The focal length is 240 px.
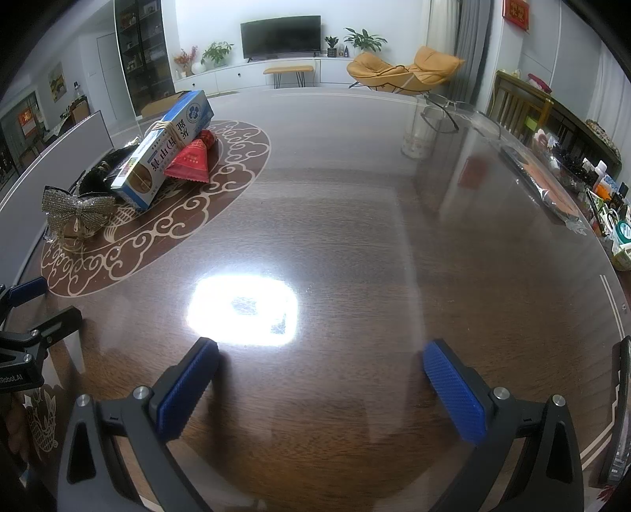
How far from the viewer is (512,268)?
13.9 cm

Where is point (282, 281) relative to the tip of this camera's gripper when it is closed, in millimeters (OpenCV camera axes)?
(-22, -30, 6)

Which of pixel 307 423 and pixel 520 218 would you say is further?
pixel 520 218

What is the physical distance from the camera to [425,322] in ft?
0.391

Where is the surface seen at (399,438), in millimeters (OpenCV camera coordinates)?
(36, 76, 86)

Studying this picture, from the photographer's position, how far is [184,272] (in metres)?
0.138

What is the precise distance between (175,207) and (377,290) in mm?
176

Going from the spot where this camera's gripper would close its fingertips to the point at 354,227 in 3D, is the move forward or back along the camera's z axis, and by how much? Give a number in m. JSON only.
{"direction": "forward", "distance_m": 0.030}

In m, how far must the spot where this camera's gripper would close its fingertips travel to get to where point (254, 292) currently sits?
0.044

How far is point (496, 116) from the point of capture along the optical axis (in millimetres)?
1329

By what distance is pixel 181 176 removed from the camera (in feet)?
0.594

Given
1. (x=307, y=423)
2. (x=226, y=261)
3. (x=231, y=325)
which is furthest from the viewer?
(x=226, y=261)

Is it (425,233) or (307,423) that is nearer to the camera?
(307,423)

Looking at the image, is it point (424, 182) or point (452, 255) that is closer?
point (452, 255)

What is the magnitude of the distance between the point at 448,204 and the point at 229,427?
21.5 centimetres

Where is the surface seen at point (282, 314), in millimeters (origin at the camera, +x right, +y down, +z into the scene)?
(-19, 24, 123)

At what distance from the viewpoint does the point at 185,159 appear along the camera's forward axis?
0.177 meters

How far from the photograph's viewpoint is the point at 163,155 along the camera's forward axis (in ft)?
0.567

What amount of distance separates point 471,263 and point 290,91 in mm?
466

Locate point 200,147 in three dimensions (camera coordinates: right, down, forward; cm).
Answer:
(-11.3, -11.6, 18.9)

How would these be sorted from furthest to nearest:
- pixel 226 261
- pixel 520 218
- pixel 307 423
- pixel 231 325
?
pixel 520 218
pixel 226 261
pixel 231 325
pixel 307 423

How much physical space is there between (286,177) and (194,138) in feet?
0.390

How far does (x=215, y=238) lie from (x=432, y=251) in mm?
146

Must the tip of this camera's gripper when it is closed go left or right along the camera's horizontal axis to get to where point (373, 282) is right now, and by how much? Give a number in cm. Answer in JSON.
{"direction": "right", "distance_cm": 2.9}

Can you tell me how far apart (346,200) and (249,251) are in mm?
81

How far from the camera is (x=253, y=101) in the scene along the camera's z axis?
36.3cm

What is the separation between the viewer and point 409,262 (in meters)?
0.143
